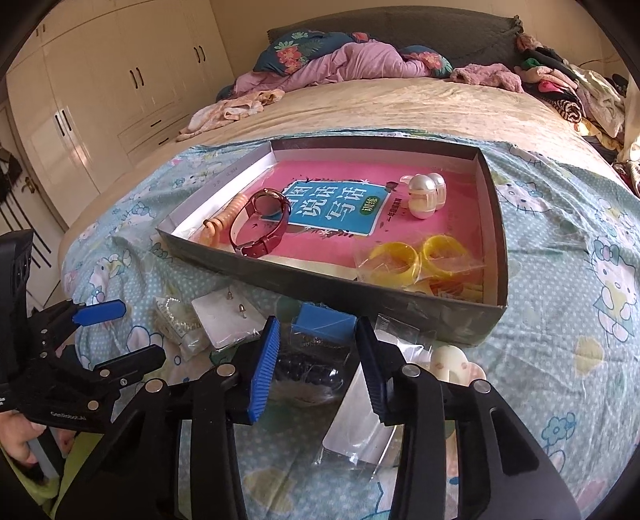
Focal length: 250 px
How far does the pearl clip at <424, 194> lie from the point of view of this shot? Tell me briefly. Depth: 7.0 inches.
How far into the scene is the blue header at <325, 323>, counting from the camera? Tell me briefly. Maybe 4.5 inches.
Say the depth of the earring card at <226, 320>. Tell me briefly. Close to 6.0 inches.
